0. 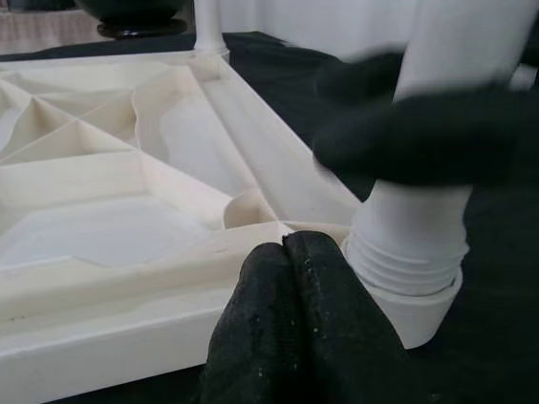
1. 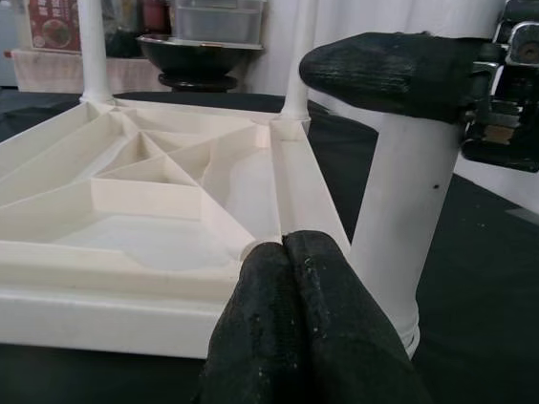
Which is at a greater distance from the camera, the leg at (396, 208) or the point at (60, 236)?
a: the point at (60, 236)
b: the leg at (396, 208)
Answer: a
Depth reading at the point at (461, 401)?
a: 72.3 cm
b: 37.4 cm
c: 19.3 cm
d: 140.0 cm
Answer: c
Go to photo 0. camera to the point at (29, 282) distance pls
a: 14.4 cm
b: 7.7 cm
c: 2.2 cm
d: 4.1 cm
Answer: a
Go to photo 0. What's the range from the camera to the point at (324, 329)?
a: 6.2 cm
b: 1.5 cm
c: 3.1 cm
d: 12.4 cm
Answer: a
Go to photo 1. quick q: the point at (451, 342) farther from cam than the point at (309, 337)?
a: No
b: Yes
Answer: b
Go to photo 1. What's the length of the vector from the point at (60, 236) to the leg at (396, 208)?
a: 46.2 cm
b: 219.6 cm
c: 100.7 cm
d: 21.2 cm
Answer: d
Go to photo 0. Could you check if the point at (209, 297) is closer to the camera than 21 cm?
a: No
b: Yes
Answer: b
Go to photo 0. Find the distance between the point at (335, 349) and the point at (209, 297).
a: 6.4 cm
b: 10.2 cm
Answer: b
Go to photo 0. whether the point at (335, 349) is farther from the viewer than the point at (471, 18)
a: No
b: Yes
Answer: a
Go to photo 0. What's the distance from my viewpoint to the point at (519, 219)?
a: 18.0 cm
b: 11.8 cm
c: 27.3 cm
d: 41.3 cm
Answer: c
